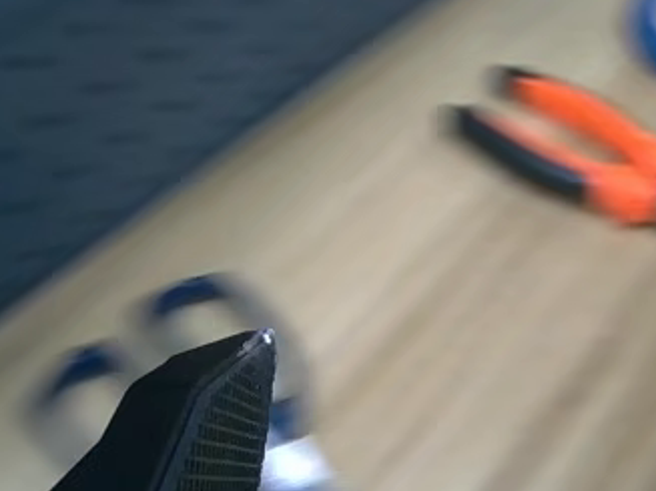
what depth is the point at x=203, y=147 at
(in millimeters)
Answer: That's 343 millimeters.
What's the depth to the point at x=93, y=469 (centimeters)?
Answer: I'd say 7.2 centimeters.
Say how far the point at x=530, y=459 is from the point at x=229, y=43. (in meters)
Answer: I'd say 0.198 meters.
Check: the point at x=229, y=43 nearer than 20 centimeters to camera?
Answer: Nope
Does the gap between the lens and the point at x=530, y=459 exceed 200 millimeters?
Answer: Yep
